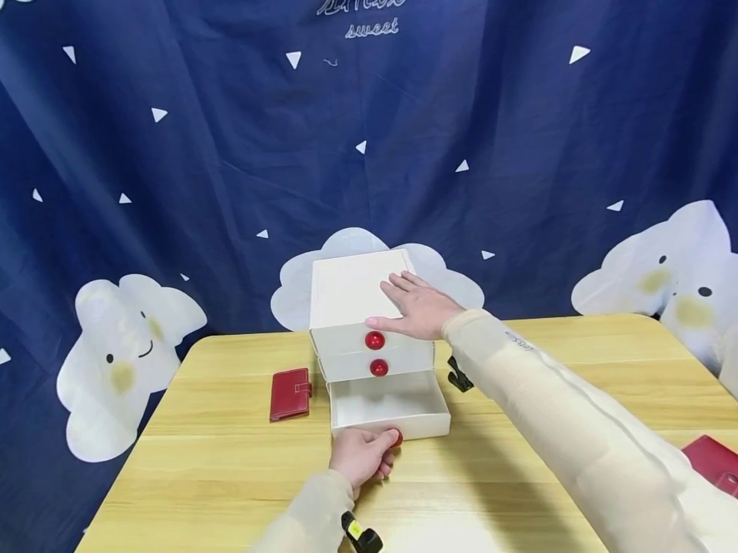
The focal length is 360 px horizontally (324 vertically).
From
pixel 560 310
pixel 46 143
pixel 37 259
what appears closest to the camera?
pixel 37 259

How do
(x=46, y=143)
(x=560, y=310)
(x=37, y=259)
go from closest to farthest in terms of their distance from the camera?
(x=37, y=259) < (x=46, y=143) < (x=560, y=310)

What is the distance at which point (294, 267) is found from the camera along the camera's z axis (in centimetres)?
75.8

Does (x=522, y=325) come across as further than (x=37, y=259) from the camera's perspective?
Yes

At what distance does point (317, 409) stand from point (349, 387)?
0.07 meters

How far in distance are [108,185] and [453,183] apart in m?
0.62

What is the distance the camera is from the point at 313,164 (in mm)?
618

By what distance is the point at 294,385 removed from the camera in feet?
2.21

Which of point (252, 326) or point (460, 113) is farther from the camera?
point (252, 326)

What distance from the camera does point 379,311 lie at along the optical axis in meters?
0.54

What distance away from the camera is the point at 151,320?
2.369 feet

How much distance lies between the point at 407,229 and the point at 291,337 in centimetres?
38.0

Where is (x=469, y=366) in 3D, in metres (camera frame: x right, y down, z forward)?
(0.114, 0.116, 0.425)

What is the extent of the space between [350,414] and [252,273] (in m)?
0.37

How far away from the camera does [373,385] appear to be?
682mm

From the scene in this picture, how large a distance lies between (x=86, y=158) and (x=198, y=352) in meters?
0.49

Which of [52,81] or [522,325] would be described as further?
[522,325]

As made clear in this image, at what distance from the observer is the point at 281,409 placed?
2.114 feet

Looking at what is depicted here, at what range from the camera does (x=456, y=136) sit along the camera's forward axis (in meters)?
0.58

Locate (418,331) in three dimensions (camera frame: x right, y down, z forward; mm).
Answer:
(65, 81, 485)

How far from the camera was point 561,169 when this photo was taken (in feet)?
2.00

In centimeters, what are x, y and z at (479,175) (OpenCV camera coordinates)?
(18.6, -19.2, 62.9)

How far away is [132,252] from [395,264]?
520mm
